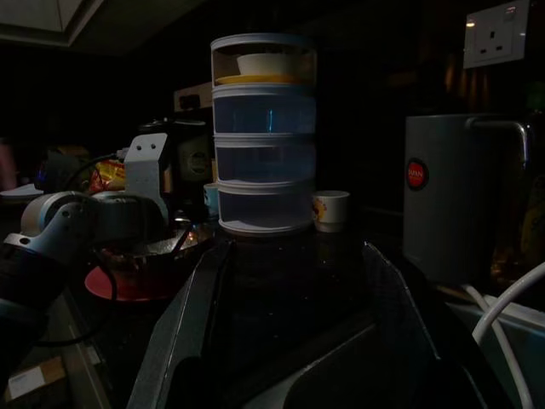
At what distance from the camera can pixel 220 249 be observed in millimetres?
99

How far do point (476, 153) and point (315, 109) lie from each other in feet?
1.226

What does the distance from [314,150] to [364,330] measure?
1.411 ft

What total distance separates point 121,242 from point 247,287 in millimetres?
204

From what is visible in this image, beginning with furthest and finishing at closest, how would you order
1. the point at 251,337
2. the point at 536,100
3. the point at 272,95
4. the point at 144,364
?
the point at 272,95
the point at 536,100
the point at 251,337
the point at 144,364

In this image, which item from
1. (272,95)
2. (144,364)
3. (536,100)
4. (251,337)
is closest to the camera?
(144,364)

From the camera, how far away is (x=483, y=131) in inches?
17.07

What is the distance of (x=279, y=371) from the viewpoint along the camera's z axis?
14.46 inches

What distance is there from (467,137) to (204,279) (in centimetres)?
45.3

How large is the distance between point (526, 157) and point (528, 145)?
12 mm

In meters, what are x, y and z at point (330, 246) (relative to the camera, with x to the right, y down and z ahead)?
(0.112, 0.099, 0.665)

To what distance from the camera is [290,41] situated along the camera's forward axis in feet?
2.263

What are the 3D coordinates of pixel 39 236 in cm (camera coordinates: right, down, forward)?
(-20.5, 3.7, 30.1)

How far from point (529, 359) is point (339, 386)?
24.4cm

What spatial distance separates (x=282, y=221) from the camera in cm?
74.8

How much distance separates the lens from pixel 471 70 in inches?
21.03

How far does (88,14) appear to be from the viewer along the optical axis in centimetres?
108.4

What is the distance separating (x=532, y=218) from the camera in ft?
1.473

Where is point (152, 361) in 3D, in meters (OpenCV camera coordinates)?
(-0.023, 0.032, 0.066)

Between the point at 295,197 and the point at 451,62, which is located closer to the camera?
the point at 451,62

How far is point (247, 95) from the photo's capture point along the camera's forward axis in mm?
681

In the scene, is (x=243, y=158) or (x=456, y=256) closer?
(x=456, y=256)

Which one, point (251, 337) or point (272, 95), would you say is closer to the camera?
point (251, 337)
